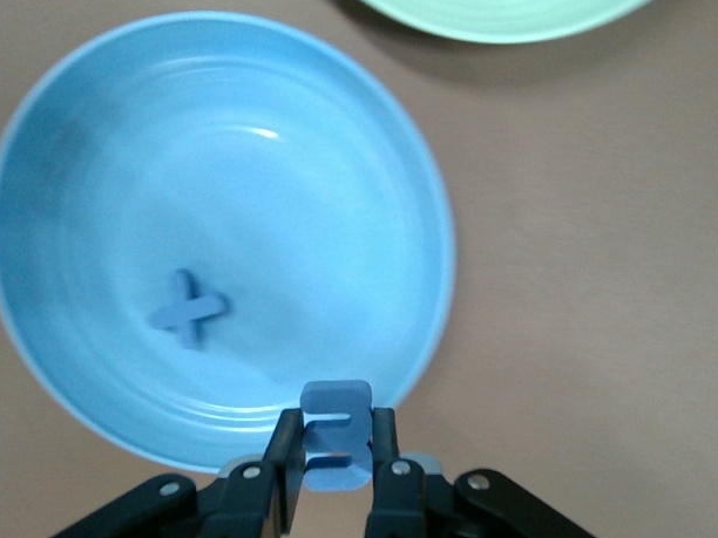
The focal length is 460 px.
Find the distance between the spot at (86,118) and the camera. I need it in centimetres. Spell it out.
nineteen centimetres
Range to the small blue letter @ (338,450) in centimetres? Spell it out.
fourteen centimetres
Say how far the small blue letter @ (338,450) is from the spot at (597,94). I need it in centimetres. Spell it out.
nineteen centimetres
Distance of the spot at (605,133) from the lens in centimetres? Spell it out.
twenty-one centimetres
From this vantage point, how far off is the spot at (70,79) in centimetres? Spell it out.
eighteen centimetres
Estimate the true distance between the spot at (605,133) and the spot at (671,101). I need it in centimetres. Spell it out.
three centimetres
Which one is closer to the lens, the spot at (210,104) or the spot at (576,429), in this image?
the spot at (210,104)
